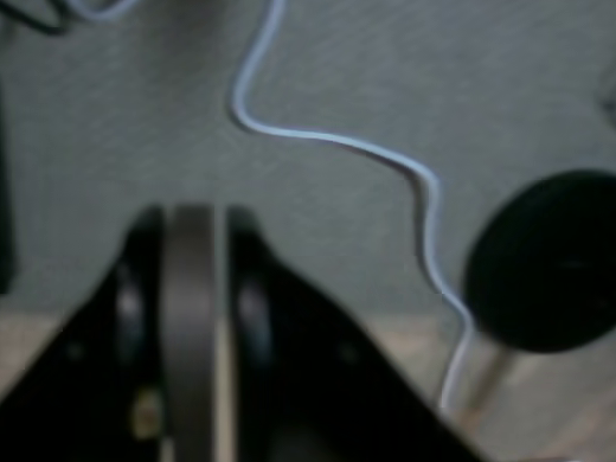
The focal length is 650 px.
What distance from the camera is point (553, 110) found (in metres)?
0.679

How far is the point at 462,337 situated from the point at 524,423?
15.6 centimetres

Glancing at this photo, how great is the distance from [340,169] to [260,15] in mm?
159

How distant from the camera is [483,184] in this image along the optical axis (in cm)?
68.8

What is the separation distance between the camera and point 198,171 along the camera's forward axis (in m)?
0.606

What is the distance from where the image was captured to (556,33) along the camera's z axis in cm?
65.3

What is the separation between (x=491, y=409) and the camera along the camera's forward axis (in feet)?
2.570

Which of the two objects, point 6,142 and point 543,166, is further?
point 543,166

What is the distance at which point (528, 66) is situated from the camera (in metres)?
0.657

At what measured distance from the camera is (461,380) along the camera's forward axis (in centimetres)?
76.0

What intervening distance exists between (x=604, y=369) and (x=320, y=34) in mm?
518

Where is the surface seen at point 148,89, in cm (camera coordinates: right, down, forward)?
(-14.1, -12.3, 57.1)

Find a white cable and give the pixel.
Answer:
[333, 136]

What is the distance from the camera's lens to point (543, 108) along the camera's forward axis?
2.216 ft

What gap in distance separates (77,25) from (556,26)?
42.8 cm

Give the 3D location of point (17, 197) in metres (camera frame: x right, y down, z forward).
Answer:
(-0.266, -0.031, 0.570)
